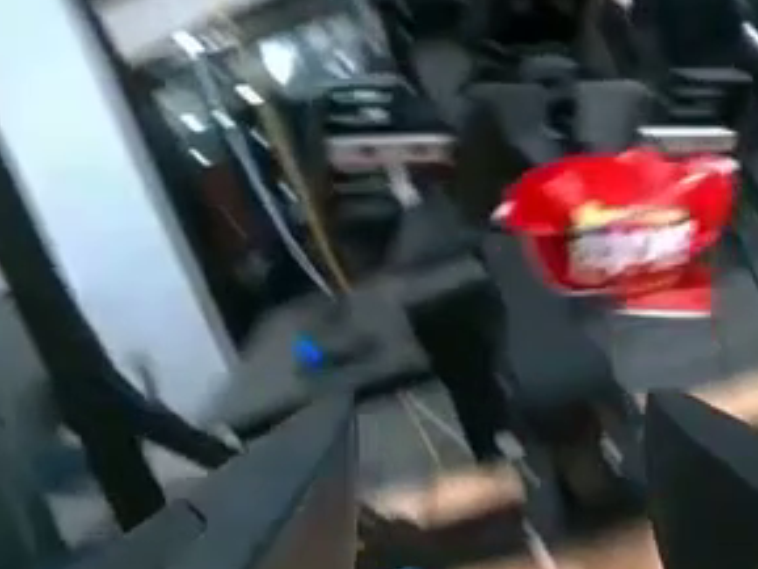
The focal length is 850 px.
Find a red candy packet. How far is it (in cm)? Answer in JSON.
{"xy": [617, 216], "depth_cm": 26.9}
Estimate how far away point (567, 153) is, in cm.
32.4
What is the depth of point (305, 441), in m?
0.087
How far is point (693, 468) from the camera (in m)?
0.089
